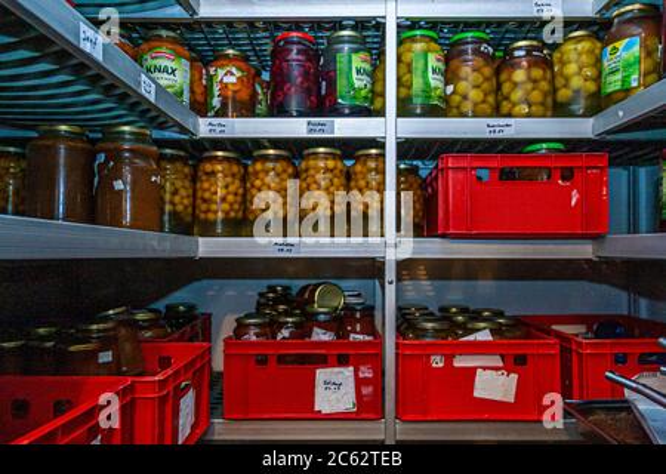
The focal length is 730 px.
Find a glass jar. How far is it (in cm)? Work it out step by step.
Location: (59, 175)
Edges: (58, 126), (61, 219)
Apparent span = sqrt((61 - 58)**2 + (219 - 126)**2) = 93 px
Actual span ~ 17.0 cm
Depth = focal length * actual span / apparent span = 730 * 17.0 / 93 = 133.4 cm
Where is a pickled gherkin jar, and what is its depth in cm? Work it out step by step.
Location: (577, 76)
Edges: (574, 116), (580, 31)
Apparent span = sqrt((580 - 574)**2 + (116 - 31)**2) = 85 px
Actual span ~ 20.0 cm
Depth = focal length * actual span / apparent span = 730 * 20.0 / 85 = 171.8 cm
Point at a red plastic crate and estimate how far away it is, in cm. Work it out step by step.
Location: (518, 200)
Edges: (426, 199), (607, 194)
Apparent span = sqrt((607 - 426)**2 + (199 - 194)**2) = 181 px
Actual span ~ 41.1 cm
Depth = focal length * actual span / apparent span = 730 * 41.1 / 181 = 165.8 cm
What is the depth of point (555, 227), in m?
1.67
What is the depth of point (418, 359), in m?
1.66
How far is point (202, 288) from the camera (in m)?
2.19
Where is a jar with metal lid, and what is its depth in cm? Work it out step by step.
Location: (128, 179)
Edges: (125, 126), (133, 228)
Apparent span = sqrt((133 - 125)**2 + (228 - 126)**2) = 102 px
Actual span ~ 20.3 cm
Depth = focal length * actual span / apparent span = 730 * 20.3 / 102 = 145.3 cm
